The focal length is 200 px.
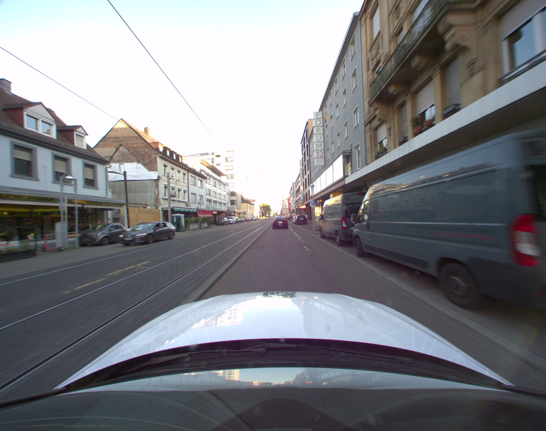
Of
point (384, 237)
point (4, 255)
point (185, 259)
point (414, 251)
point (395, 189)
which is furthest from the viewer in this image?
point (4, 255)

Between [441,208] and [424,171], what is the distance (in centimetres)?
85

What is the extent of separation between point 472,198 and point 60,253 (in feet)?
56.0

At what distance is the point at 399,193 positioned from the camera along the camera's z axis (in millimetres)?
4642

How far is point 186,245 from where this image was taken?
11025 millimetres

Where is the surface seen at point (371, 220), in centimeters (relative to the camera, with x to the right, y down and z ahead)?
(281, 18, 605)

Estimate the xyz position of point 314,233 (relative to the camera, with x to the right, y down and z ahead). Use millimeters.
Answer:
(3071, 1522, 16674)

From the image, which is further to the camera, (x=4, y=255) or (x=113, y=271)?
(x=4, y=255)

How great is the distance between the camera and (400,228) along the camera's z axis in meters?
4.58

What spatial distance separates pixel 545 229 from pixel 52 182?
23.2m

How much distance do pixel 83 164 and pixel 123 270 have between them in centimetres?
1754

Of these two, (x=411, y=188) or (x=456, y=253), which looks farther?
(x=411, y=188)

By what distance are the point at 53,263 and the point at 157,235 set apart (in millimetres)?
6169

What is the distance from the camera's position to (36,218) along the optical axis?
45.8ft

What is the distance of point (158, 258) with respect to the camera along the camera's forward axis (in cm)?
763

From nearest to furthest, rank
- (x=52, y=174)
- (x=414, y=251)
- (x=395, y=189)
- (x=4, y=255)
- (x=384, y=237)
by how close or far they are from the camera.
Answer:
(x=414, y=251), (x=395, y=189), (x=384, y=237), (x=4, y=255), (x=52, y=174)

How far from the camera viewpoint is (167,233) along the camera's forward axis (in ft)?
51.4

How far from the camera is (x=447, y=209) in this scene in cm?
332

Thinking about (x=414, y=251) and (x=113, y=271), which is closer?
(x=414, y=251)

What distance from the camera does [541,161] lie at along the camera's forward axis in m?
2.44

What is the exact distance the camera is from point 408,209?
431 centimetres

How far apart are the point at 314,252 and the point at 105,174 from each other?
21.7 metres

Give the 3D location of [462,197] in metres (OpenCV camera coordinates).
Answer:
(2.76, -0.24, 3.03)
